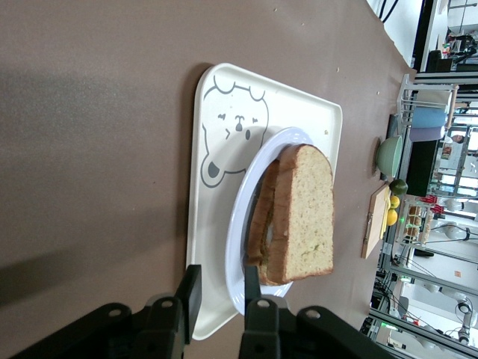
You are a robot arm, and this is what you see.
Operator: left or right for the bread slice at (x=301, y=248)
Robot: Going by the photo, right.
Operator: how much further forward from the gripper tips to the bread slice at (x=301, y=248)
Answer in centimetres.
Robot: Something like 13.0cm.
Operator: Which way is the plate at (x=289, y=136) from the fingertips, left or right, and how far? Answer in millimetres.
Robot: About 62mm to the right.
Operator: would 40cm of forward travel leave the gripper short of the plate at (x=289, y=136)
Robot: no
